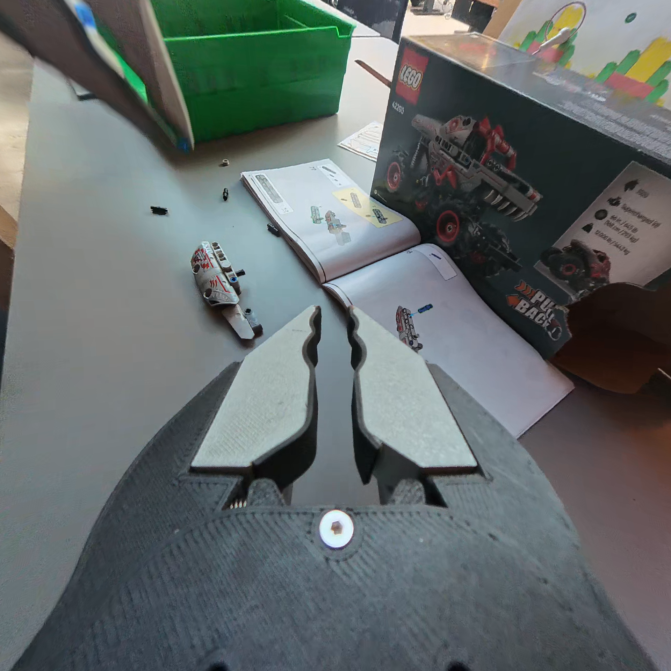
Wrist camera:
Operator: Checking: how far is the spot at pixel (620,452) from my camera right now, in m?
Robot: 0.204 m
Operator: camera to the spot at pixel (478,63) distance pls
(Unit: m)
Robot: 0.206 m
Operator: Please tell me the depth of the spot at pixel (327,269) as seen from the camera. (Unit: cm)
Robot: 26.4 cm
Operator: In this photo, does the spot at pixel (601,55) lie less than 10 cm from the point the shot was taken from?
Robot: No
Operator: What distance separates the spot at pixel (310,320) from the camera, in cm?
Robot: 12.1 cm
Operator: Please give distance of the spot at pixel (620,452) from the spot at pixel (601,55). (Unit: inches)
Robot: 13.2 in
